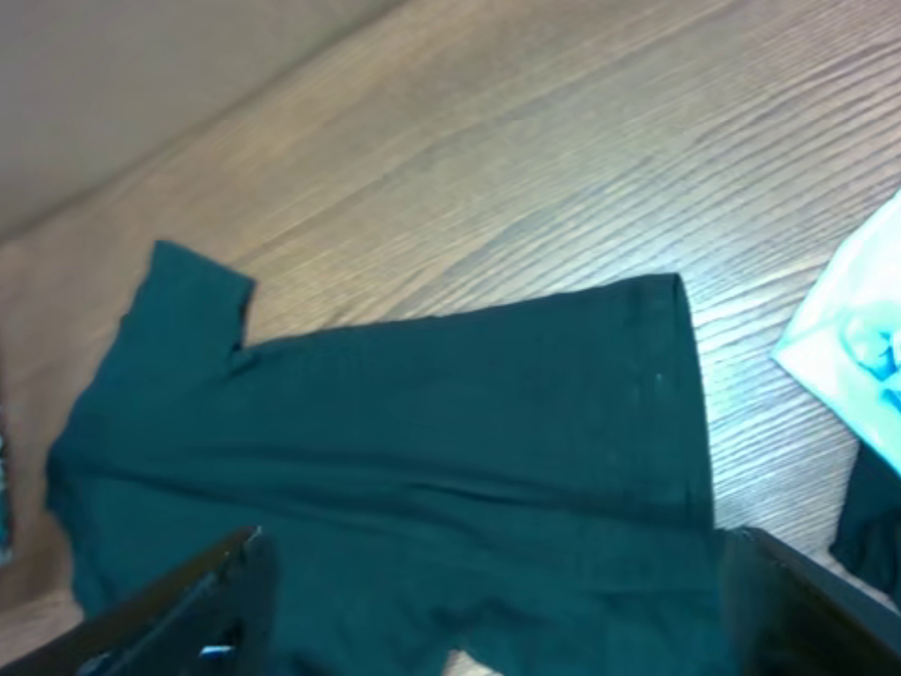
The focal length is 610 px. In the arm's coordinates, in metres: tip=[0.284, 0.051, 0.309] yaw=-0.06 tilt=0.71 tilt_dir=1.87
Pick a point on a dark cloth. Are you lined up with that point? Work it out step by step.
Dark cloth: pixel (898, 547)
Where the gripper would land if it went straight down: (640, 497)
Offset right in the picture ≈ 0.140 m
Offset up in the picture ≈ -0.024 m
Picture right, in the arm's axes = (cos(yaw), sin(yaw)) = (cos(-0.06), sin(-0.06)) = (0.998, -0.060)
Picture up, in the arm's axes = (-sin(yaw), cos(yaw)) = (0.060, 0.998)
Move = offset right · picture right + offset up · picture up = 0.140 · (0.998, -0.060) + (-0.024) · (0.060, 0.998) = (0.138, -0.032) m
Goal = tip + move = (0.284, 0.051) + (0.138, -0.032) = (0.422, 0.019) m
Length of the move = √(0.138² + (-0.032)²) = 0.142 m
Lined up (within 0.02 m)? 0.142 ≥ 0.02, so no
